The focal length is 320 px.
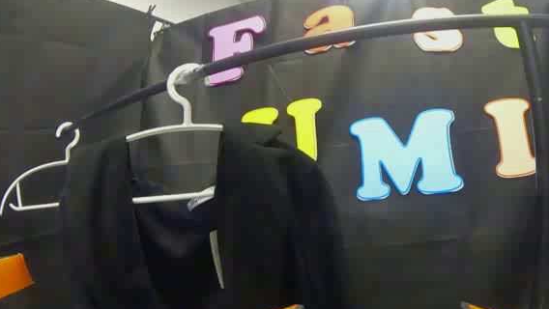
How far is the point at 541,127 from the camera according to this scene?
0.211 metres

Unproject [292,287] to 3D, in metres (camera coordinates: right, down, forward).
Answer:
(0.015, 0.215, 0.410)

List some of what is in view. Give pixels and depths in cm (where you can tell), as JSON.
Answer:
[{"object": "curved black rail", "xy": [361, 34], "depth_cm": 30.7}, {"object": "empty white hanger", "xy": [38, 183]}, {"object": "black garment", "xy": [187, 250], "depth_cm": 41.7}]

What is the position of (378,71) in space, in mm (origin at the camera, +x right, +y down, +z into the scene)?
(340, -331, 990)

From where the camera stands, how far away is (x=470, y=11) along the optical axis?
3.017ft

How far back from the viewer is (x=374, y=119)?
0.953 meters

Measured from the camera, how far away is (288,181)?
1.383 feet

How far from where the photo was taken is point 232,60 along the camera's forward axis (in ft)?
1.244

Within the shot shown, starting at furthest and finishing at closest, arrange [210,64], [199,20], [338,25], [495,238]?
[199,20], [338,25], [495,238], [210,64]

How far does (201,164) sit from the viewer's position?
1.194 meters

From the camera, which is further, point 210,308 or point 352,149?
point 352,149

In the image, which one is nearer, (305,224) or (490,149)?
(305,224)

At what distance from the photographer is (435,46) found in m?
0.928

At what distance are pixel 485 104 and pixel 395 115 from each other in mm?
308

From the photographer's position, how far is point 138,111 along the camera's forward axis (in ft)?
4.129

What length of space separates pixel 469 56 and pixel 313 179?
0.866 m

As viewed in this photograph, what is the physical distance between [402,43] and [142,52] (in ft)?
3.862

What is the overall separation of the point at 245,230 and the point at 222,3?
9.703ft
